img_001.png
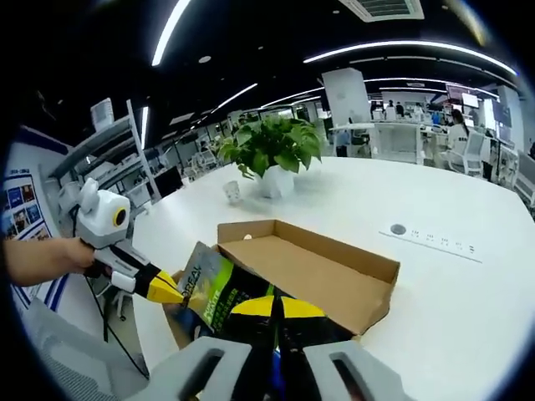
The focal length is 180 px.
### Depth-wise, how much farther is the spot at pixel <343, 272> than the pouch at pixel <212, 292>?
10.9 cm.

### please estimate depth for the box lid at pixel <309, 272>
27.2 cm.

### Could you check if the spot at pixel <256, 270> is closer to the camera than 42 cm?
Yes.

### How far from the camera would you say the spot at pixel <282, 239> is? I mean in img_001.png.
40.9 cm.

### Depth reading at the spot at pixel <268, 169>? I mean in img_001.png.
60.1 cm.

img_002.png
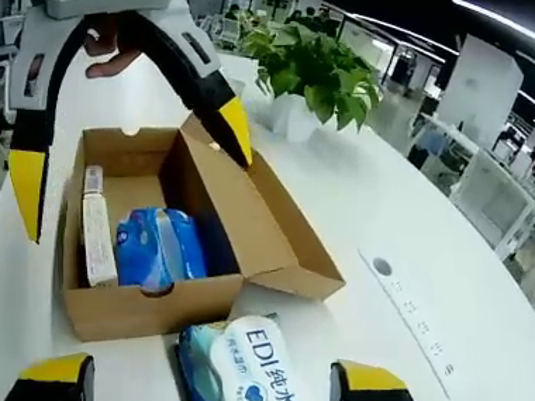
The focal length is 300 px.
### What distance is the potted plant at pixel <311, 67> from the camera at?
63.8 cm.

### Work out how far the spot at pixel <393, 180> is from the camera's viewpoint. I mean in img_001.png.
56.6 cm.

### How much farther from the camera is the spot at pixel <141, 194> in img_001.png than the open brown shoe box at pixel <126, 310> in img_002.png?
145.3 cm.

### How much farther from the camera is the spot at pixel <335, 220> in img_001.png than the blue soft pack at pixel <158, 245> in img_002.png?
18.2 cm.

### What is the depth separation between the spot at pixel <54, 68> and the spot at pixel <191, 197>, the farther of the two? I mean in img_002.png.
25.6 cm.

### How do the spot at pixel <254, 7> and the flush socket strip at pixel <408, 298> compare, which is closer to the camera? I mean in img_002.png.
The flush socket strip at pixel <408, 298>.

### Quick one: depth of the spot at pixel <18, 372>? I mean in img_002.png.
16.6 cm.

